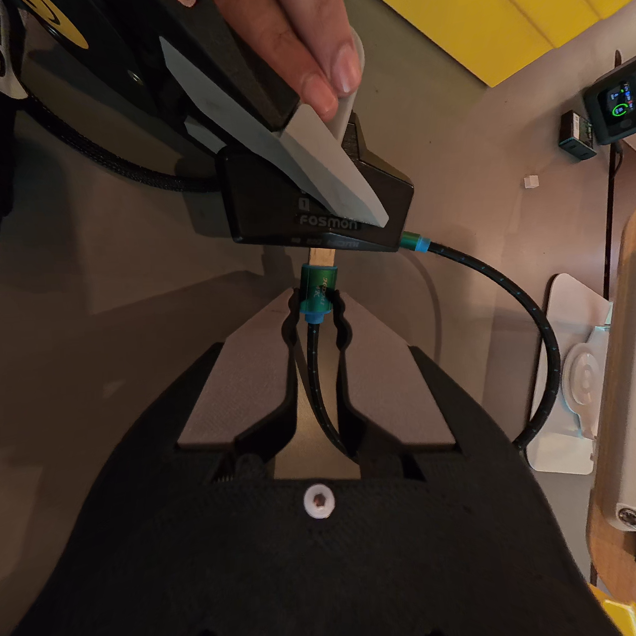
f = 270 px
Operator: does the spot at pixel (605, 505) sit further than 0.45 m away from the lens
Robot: no
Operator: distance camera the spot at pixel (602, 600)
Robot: 0.161 m
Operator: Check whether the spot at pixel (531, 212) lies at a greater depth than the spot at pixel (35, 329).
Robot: yes
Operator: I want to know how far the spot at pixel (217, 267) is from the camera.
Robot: 0.158 m
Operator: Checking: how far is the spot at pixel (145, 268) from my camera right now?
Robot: 0.142 m
